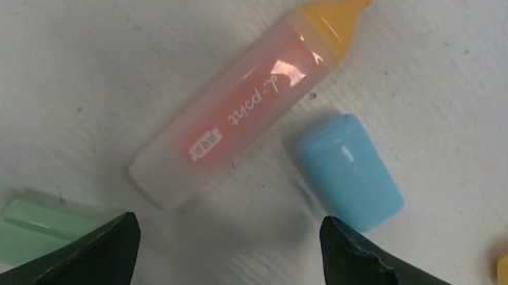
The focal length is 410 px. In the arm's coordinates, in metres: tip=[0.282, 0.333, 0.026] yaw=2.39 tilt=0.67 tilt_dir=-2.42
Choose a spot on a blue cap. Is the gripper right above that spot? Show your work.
Blue cap: at (346, 174)
Going straight down, the gripper lands at: (227, 219)
Error right in the picture ~ 0.040 m
Error up in the picture ~ 0.022 m
Picture right, in the arm's axes = (cos(yaw), sin(yaw)) = (cos(2.39), sin(2.39)) = (-0.731, 0.683)
Picture up, in the arm's axes = (-sin(yaw), cos(yaw)) = (-0.683, -0.731)
Move = error right * picture right + error up * picture up = 0.040 * (-0.731, 0.683) + 0.022 * (-0.683, -0.731) = (-0.044, 0.011) m
Target = tip + move = (0.282, 0.333) + (-0.044, 0.011) = (0.238, 0.344) m
Length of the move = sqrt((-0.044)**2 + 0.011**2) = 0.045 m
Lined up (within 0.02 m)? 0.045 >= 0.02, so no
